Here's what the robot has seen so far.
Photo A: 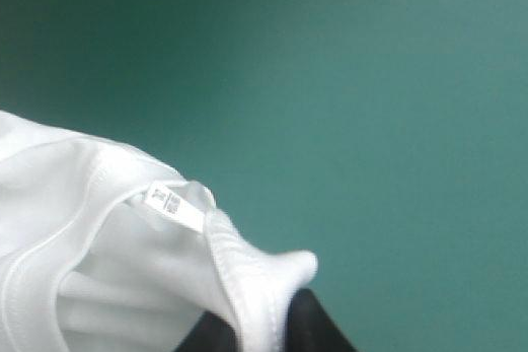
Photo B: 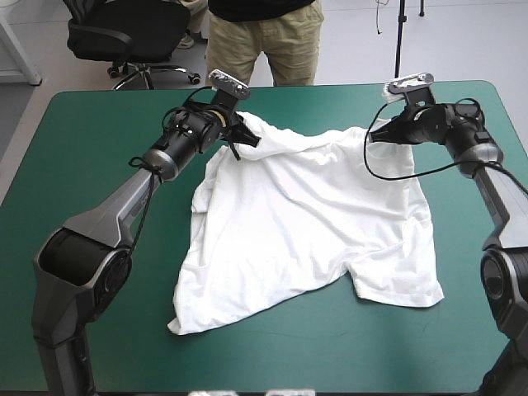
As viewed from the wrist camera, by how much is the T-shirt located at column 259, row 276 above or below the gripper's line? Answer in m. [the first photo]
Up 0.018 metres
